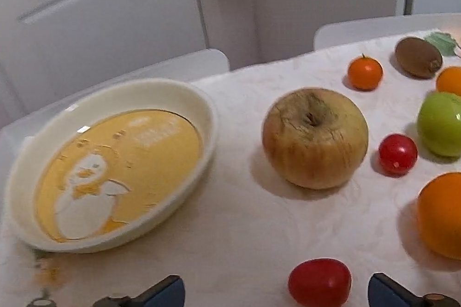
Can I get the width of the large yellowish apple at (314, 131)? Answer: approx. 70 millimetres
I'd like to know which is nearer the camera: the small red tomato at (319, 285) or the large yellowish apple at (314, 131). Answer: the small red tomato
